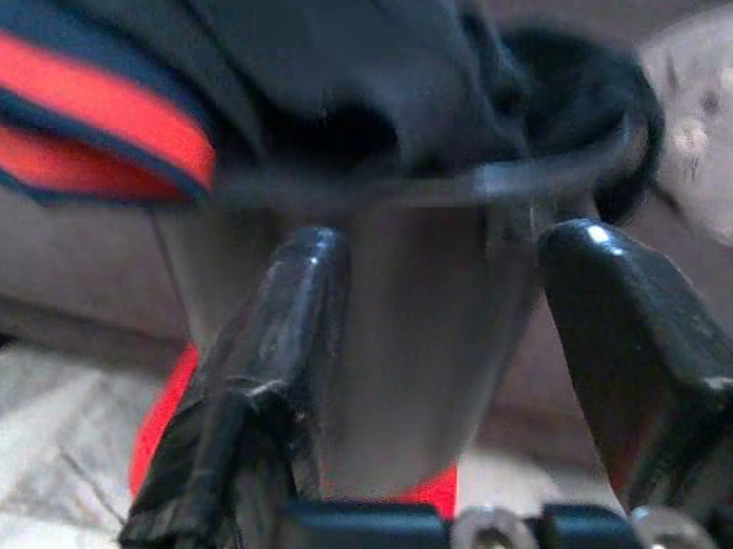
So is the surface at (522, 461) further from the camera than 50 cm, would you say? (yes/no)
Yes

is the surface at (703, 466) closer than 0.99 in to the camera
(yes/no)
No

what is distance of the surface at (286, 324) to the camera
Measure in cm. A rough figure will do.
It's roughly 6 cm from the lens.

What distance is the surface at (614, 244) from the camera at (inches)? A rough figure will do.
I'd say 3 in.

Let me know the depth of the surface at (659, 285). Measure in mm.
Approximately 68 mm.

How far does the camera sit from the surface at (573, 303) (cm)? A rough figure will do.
Approximately 9 cm.

